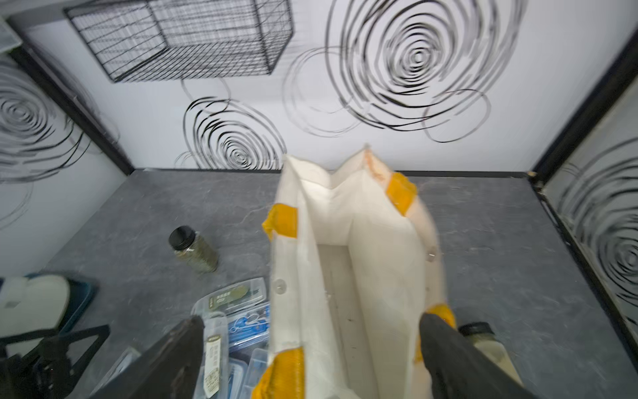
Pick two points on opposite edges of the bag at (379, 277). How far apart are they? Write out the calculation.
Actual span ≈ 16.6 cm
Endpoints: (271, 271), (444, 282)
Span in the image = sqrt((444 - 271)^2 + (282 - 271)^2) = 173 px
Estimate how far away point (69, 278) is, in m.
0.483
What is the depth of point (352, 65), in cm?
44.8
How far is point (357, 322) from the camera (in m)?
0.361
